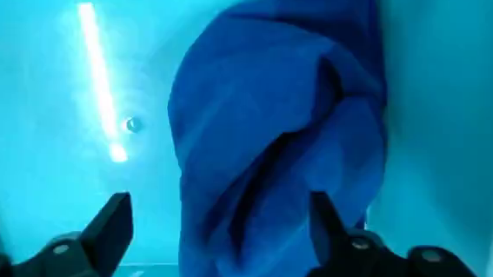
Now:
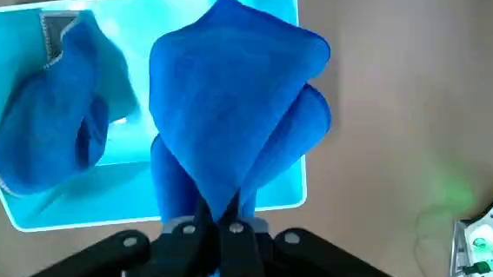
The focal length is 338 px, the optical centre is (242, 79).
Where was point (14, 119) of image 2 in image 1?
out of view
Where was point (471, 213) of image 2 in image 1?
out of view
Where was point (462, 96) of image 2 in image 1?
out of view
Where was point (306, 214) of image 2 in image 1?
out of view
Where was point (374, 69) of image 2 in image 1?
out of view
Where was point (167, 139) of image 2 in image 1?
moved
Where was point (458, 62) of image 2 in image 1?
out of view
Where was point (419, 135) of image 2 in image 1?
out of view
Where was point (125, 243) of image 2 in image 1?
on the gripper
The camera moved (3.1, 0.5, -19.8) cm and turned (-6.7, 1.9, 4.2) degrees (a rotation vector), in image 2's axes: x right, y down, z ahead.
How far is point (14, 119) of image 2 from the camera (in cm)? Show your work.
Match in image 1: out of view, so can't triangulate
Depth by eye ≈ 34.8 cm
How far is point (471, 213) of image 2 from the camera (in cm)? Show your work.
Match in image 1: out of view, so can't triangulate
Depth by eye ≈ 49.5 cm
